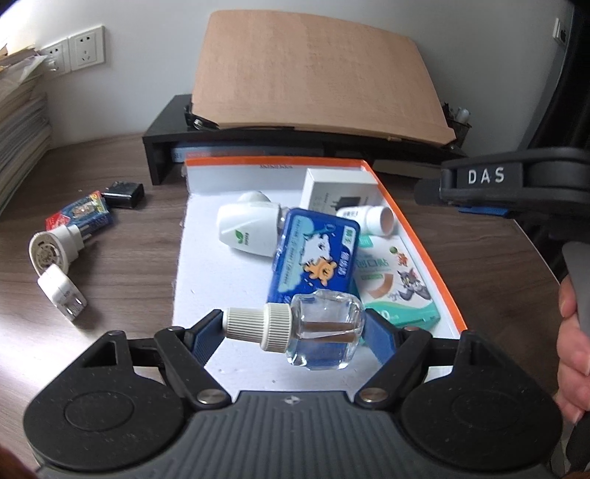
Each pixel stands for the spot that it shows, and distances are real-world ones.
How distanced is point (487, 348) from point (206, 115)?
0.330 metres

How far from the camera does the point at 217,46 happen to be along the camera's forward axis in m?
0.315

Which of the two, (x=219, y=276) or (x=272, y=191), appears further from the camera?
(x=272, y=191)

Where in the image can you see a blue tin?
(312, 254)

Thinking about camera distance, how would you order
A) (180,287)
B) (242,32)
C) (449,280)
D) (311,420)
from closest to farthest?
1. (311,420)
2. (180,287)
3. (449,280)
4. (242,32)

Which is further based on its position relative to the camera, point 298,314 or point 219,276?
point 219,276

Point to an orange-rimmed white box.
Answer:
(198,280)

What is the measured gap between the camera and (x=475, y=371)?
0.061 metres

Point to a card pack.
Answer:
(82, 215)

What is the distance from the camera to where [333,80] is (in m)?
0.338

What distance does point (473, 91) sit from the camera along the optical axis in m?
0.483

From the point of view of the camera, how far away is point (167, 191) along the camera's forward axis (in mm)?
332

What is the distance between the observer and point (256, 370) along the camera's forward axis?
0.631 feet

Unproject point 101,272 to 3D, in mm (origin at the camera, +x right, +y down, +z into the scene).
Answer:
(-198, 22, 233)

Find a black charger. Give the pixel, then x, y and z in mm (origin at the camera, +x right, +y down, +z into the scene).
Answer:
(123, 194), at (-212, -71, 289)

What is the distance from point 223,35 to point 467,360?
0.474 metres

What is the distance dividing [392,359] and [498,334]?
0.261 meters

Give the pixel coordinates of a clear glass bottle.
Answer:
[324,331]

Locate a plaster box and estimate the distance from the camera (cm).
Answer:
(398, 283), 22.6 cm

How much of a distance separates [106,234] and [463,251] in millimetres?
453

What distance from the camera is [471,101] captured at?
50.2 cm

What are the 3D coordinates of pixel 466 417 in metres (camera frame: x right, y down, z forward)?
(0.039, 0.038, 0.045)

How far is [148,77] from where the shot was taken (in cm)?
39.3
